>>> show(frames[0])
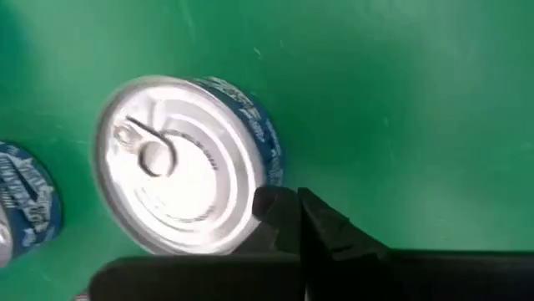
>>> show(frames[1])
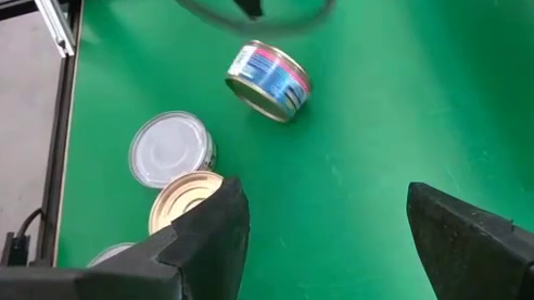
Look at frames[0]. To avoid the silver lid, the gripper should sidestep right.
